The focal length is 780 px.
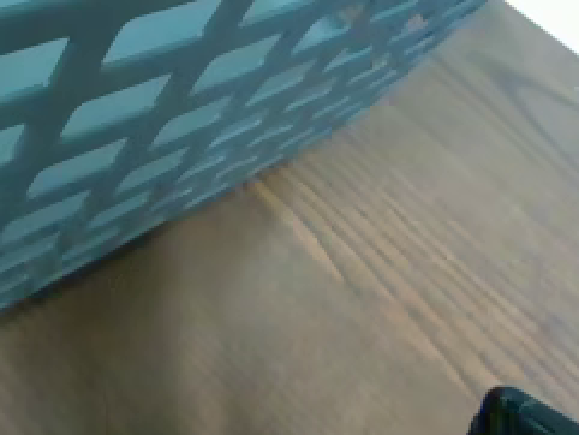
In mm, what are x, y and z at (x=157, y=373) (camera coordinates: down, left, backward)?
(61, 52, -308)

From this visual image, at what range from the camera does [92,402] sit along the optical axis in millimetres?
287

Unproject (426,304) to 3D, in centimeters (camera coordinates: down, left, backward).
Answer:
(4.1, -6.2, -40.4)

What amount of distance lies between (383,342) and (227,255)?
8.1 cm

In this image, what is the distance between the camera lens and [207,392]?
315 mm

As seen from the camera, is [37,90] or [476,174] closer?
[37,90]

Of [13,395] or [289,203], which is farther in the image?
[289,203]

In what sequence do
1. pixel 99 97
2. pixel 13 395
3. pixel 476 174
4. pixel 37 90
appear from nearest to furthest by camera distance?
pixel 37 90 < pixel 99 97 < pixel 13 395 < pixel 476 174

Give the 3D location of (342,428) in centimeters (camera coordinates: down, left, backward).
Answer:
(8.6, -1.9, -33.9)

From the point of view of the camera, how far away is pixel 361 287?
38.9 centimetres

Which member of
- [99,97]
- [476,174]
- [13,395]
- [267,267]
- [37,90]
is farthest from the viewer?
[476,174]

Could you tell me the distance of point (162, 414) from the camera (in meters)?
0.299

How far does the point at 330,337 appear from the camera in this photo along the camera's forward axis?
1.188ft

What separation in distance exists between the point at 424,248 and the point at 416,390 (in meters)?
0.083

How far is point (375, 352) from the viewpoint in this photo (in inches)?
14.63

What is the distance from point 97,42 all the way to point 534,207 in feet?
1.341

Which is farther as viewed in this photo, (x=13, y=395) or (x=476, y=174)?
(x=476, y=174)

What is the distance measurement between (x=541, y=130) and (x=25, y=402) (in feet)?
1.288

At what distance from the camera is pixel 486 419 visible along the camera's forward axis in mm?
101

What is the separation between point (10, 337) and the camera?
283 mm

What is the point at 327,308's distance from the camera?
37.0 cm

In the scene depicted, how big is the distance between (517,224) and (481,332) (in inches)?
3.51

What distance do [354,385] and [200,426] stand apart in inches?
3.08
